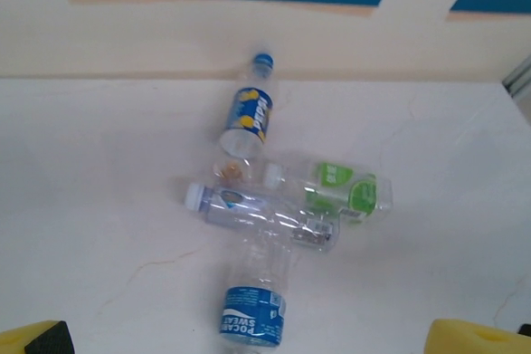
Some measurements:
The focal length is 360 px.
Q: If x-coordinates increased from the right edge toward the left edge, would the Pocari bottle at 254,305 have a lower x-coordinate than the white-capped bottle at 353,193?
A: no
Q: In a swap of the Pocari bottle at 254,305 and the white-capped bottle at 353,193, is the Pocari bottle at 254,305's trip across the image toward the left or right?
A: right
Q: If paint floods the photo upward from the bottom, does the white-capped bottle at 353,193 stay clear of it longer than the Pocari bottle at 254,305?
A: yes
